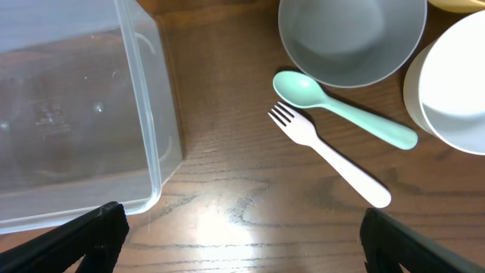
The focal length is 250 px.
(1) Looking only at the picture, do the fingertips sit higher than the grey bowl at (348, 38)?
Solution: No.
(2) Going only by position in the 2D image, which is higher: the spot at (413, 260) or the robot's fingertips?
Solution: In the 2D image, the robot's fingertips appear higher than the spot at (413, 260).
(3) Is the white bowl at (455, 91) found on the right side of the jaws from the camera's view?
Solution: yes
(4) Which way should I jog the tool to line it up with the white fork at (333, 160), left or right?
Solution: For the white fork at (333, 160), it's right.
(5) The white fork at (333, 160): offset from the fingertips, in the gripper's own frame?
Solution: It's 9.8 centimeters right, 6.1 centimeters down and 15.5 centimeters forward.
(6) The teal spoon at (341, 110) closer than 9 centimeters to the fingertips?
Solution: no
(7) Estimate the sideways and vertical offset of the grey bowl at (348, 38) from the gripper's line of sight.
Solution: Shift 10.9 centimeters right and 5.8 centimeters up.
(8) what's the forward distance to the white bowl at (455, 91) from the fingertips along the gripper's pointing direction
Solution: 17.2 centimeters ahead.
